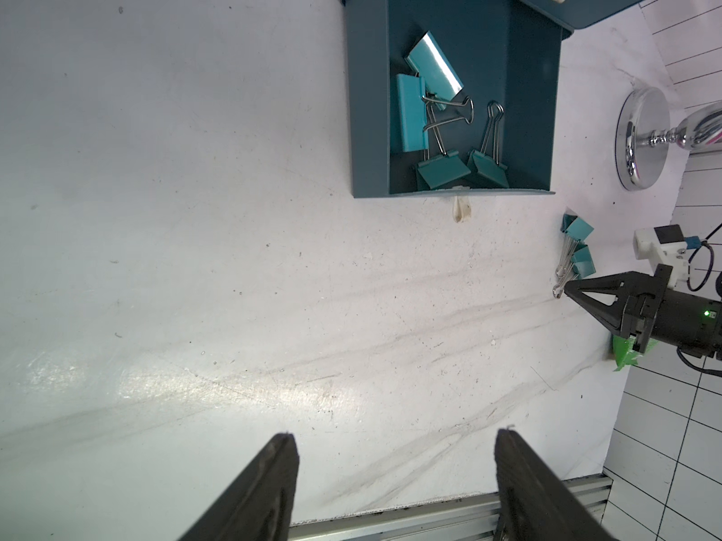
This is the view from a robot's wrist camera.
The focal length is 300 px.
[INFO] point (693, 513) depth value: 51.2 cm
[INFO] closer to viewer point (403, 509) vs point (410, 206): Point (410, 206)
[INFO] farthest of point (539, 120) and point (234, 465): Point (539, 120)
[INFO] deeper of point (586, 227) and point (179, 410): Point (586, 227)
